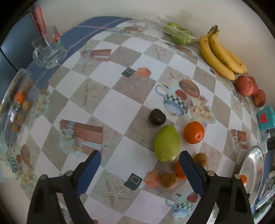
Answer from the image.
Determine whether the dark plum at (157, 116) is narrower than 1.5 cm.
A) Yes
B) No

B

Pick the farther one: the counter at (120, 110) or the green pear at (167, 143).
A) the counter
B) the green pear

A

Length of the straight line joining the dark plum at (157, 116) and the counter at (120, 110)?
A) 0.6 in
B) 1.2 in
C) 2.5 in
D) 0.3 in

C

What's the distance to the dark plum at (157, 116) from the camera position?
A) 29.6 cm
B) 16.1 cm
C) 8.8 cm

B

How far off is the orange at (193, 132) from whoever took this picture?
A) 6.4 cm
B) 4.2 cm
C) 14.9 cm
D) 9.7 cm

C

